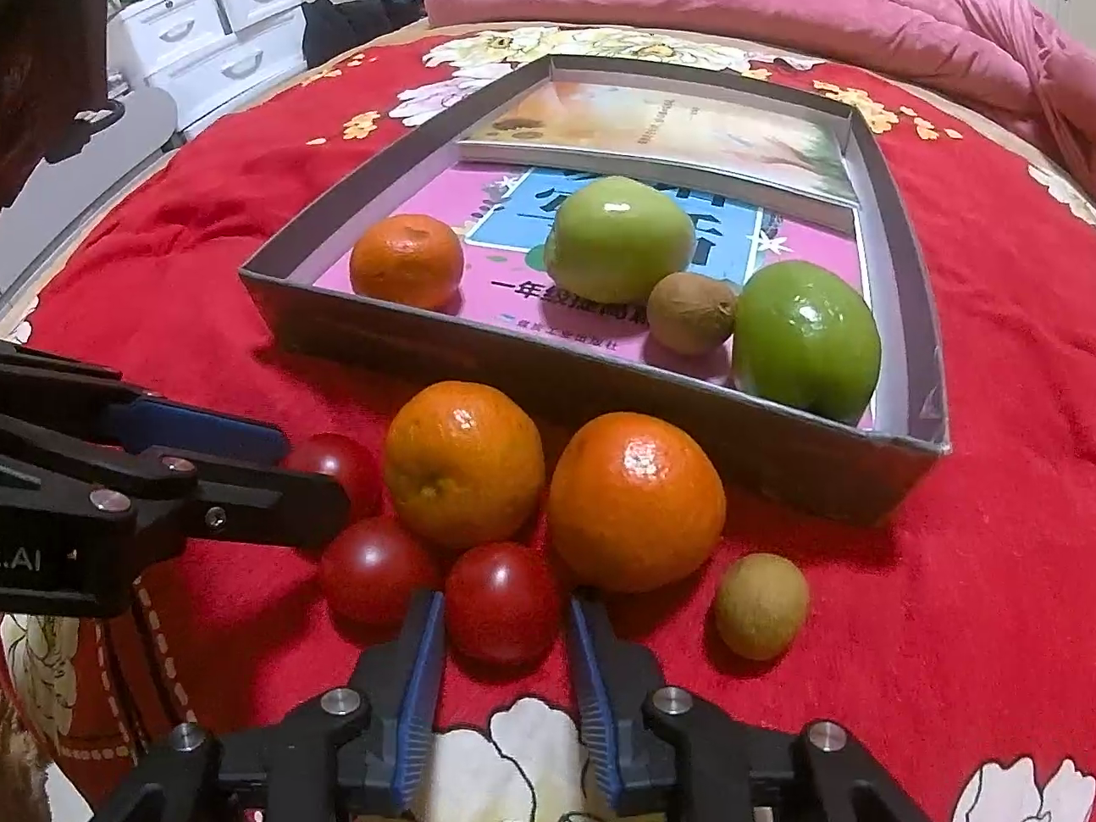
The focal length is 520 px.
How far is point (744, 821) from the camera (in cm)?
5.0
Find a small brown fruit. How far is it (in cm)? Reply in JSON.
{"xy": [762, 603], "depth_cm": 9.9}
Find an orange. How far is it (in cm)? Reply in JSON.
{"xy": [463, 452], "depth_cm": 11.7}
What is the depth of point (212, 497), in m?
0.095
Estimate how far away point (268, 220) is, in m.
0.264
